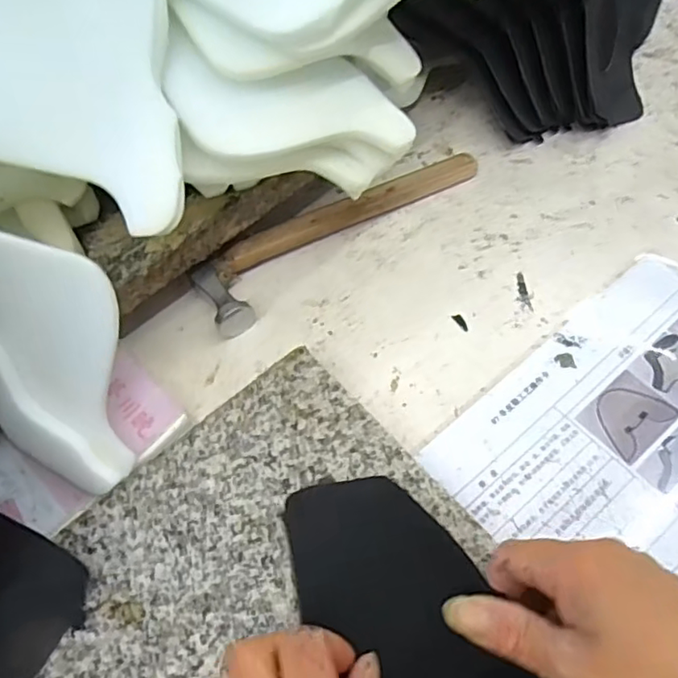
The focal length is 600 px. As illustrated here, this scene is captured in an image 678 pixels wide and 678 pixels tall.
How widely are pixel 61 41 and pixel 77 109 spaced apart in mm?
37

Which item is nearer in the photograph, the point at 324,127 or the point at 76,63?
the point at 76,63

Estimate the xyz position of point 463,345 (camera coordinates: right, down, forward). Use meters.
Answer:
(0.085, 0.004, 0.407)

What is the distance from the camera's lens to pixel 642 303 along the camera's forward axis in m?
0.405

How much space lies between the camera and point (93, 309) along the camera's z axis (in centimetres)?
32.3

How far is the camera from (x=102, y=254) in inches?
16.14

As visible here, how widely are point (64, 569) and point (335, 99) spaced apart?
32.2 centimetres

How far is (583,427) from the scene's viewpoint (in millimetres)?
368

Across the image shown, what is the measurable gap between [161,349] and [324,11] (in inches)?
9.44

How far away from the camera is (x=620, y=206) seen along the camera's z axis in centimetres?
45.4

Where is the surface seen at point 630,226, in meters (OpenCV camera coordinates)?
(0.216, -0.083, 0.443)

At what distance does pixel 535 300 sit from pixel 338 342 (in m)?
0.141

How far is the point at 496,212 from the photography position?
18.29 inches

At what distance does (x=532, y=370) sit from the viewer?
1.285 ft

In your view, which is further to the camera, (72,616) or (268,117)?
(268,117)

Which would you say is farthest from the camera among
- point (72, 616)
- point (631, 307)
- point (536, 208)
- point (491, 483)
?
point (536, 208)

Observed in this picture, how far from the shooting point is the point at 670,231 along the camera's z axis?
437 millimetres

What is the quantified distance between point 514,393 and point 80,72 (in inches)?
12.50

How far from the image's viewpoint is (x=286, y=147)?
378 millimetres

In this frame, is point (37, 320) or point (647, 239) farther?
point (647, 239)

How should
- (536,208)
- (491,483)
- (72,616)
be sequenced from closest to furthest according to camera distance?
1. (72,616)
2. (491,483)
3. (536,208)

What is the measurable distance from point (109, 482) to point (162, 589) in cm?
7.1

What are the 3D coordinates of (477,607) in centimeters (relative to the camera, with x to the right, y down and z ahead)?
(5.9, 11.5, 25.7)
